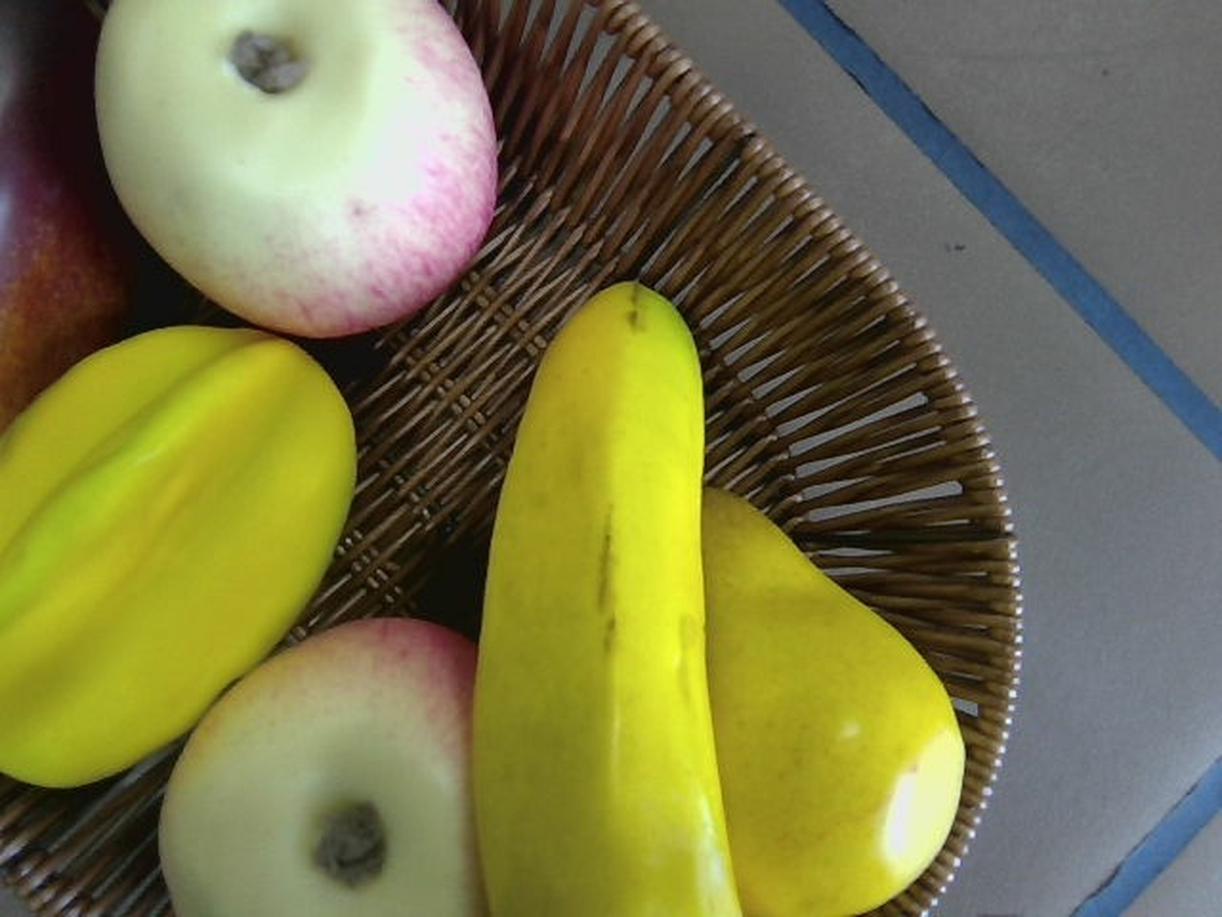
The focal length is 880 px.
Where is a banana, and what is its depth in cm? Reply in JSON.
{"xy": [600, 822], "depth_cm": 13.6}
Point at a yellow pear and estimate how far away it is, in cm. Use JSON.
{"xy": [833, 717], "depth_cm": 16.1}
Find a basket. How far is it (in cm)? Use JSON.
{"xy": [846, 428], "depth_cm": 22.5}
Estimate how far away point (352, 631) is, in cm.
17.8
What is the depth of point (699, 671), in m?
0.153
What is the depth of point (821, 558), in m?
0.229
